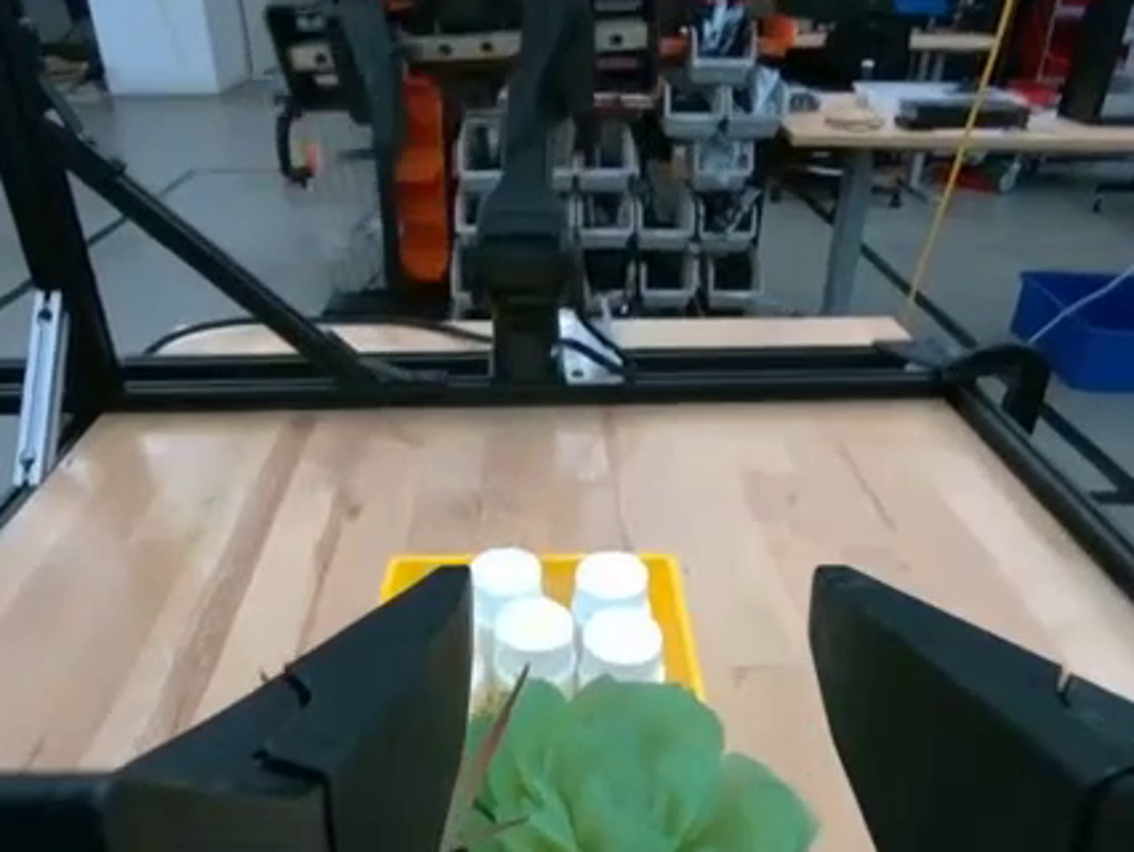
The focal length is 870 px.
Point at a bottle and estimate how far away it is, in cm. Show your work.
Location: (536, 624)
Edge pixels: (496, 643), (574, 646)
Size in the image = √((574 - 496)² + (646 - 643)²) = 78 px
Real size ≈ 3.5 cm
Distance = focal length × real size / size in the image = 870 × 3.5 / 78 = 39.0 cm
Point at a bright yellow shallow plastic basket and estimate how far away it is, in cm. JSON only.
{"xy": [666, 579], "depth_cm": 46.3}
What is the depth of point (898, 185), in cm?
428.7
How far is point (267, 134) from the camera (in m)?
5.03
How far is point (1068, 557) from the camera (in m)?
0.55
